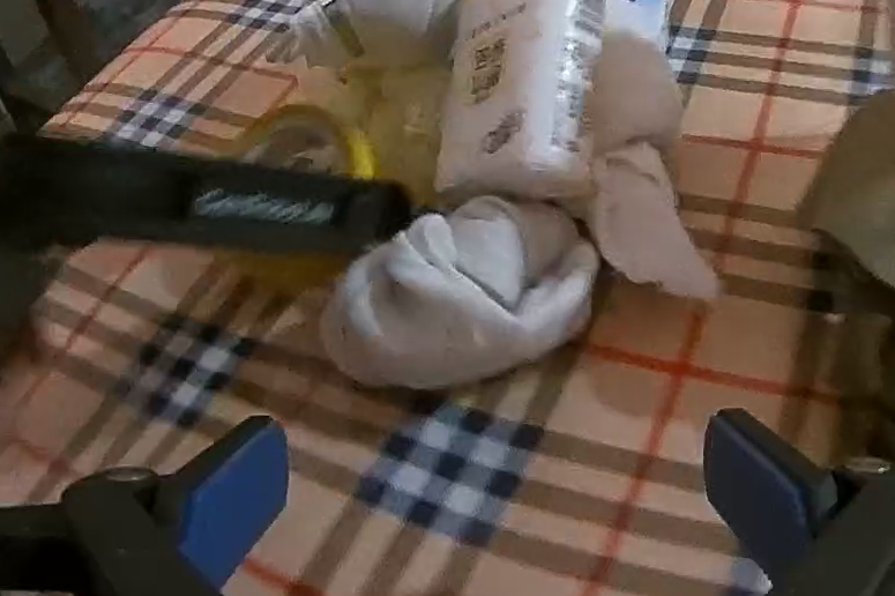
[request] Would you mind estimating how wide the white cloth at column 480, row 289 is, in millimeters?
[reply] Probably around 46 mm.
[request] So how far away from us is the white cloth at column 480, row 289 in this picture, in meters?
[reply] Around 0.225 m.
